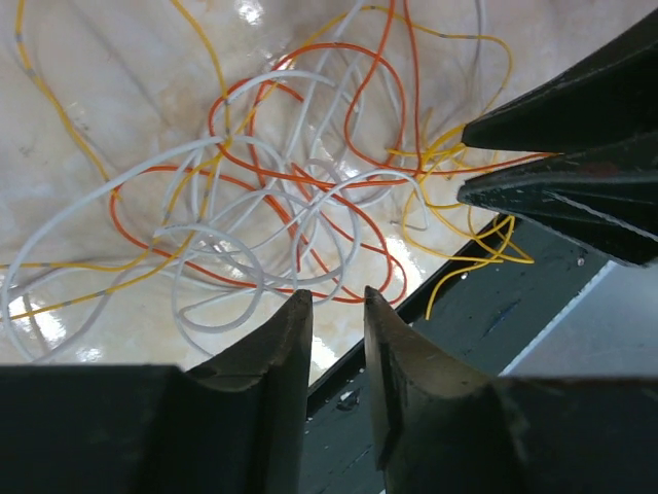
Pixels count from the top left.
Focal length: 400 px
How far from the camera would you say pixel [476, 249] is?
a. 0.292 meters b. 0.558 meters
a

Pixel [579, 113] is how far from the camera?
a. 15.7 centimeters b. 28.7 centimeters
a

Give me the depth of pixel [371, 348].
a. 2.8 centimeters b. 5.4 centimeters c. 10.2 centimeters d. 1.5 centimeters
c

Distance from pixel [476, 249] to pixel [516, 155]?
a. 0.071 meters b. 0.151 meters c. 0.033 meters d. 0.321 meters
a

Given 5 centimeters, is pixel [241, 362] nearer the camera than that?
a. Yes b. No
b

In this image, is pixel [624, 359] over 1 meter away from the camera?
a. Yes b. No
b

